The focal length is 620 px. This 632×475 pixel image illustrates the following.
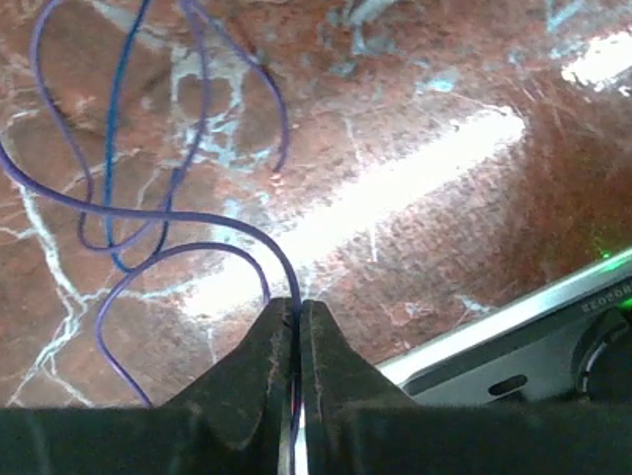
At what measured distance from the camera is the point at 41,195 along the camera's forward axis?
235 millimetres

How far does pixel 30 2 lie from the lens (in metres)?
0.199

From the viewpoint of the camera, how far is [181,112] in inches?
8.36

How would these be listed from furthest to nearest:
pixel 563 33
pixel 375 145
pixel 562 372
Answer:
pixel 562 372 → pixel 375 145 → pixel 563 33

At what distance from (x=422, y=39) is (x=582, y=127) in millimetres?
60

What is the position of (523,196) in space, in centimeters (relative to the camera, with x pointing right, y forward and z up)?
(7.2, 21.4, 1.4)

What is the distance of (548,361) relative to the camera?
23.6cm

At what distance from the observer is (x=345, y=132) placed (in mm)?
210

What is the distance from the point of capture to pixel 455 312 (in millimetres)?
241

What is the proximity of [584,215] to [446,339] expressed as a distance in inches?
2.79

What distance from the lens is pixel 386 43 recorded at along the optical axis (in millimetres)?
194

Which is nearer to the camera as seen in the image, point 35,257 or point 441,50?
point 441,50

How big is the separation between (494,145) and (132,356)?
0.177 m

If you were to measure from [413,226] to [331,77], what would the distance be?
6.2cm

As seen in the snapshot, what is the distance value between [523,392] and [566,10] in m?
0.148

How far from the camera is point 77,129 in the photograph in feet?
0.721

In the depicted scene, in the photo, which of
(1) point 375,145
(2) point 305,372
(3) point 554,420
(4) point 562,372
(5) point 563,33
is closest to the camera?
(3) point 554,420

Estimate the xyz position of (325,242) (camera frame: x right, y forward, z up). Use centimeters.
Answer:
(0.3, 23.2, -0.2)

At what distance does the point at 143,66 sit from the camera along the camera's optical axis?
20.6cm

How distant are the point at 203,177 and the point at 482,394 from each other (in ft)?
0.467

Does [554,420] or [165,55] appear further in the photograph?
[165,55]

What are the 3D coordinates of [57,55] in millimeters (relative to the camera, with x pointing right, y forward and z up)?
(-88, 207, 62)

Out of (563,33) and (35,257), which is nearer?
(563,33)
